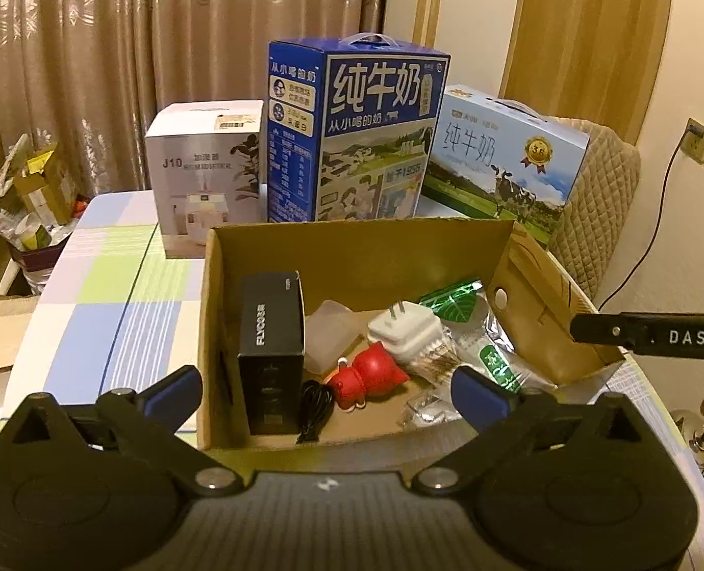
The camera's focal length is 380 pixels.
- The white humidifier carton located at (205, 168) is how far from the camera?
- The depth is 397 mm.
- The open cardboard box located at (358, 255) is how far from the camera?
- The depth is 385 mm.
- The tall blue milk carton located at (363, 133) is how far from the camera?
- The depth is 403 mm.
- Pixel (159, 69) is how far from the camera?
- The depth is 1057 mm.
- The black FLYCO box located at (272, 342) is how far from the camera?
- The depth is 244 mm.
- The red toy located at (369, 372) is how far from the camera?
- The depth is 347 mm.
